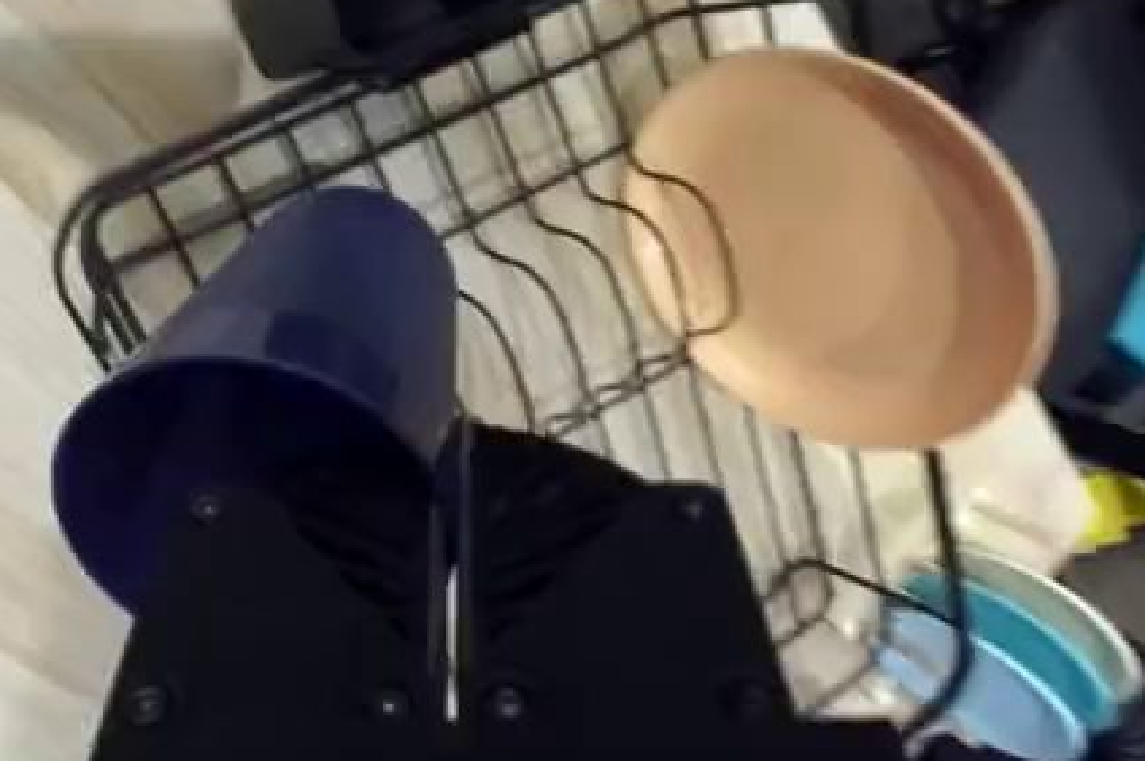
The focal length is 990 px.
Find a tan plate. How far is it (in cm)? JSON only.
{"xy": [854, 249], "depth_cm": 39.7}
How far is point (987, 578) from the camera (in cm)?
52.6
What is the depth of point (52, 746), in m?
0.40
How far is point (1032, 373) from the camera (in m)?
0.35
